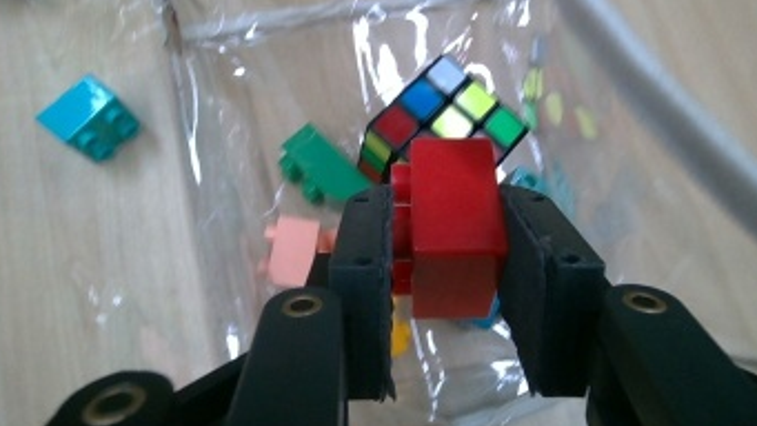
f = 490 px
The red block at (456, 216) measures 1.7 cm across.
Tip to tip, the red block at (456, 216) measures about 4.2 cm.
